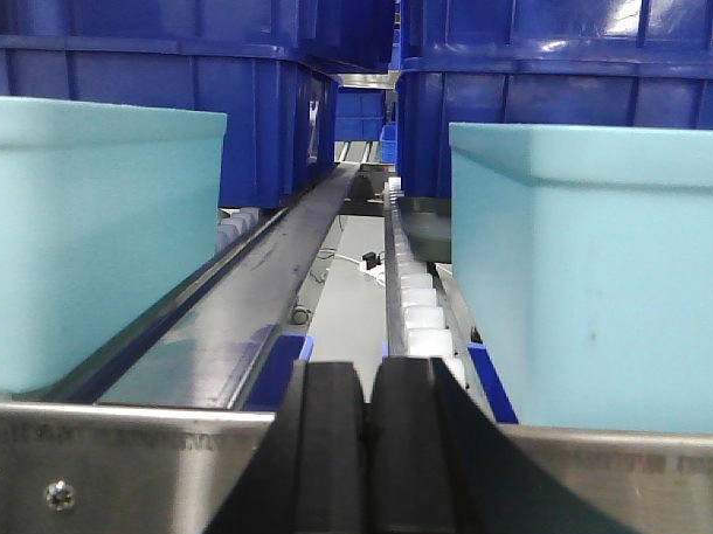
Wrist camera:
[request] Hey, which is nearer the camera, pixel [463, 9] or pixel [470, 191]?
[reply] pixel [470, 191]
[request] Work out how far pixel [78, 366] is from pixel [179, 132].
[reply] 15.7 cm
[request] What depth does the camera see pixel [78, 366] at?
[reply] 26.2 cm
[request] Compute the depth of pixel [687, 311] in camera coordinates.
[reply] 21.0 cm
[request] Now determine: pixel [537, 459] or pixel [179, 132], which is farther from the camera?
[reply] pixel [179, 132]
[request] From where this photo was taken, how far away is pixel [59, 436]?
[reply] 19.3 cm
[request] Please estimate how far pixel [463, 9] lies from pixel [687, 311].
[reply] 51.3 cm
